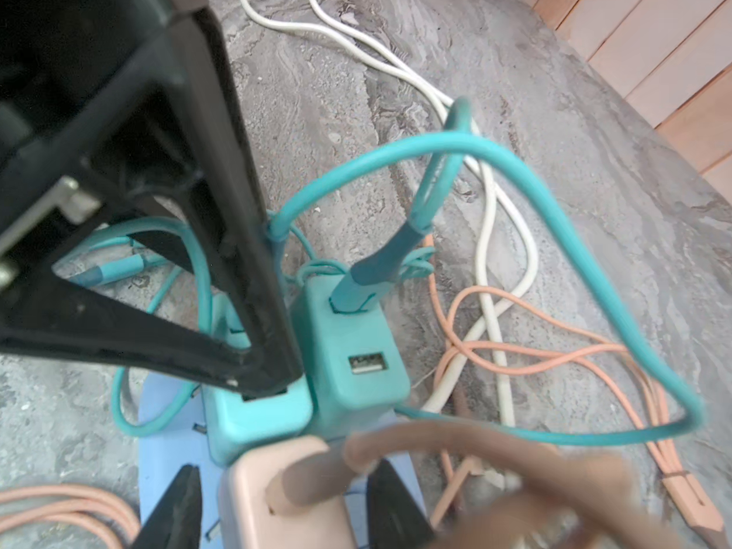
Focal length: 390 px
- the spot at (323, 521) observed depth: 8.9cm.
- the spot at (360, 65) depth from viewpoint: 35.6cm.
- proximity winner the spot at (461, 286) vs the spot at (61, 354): The spot at (61, 354).
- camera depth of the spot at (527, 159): 36.9cm.
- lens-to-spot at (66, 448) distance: 13.2cm.
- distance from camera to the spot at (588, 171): 39.3cm.
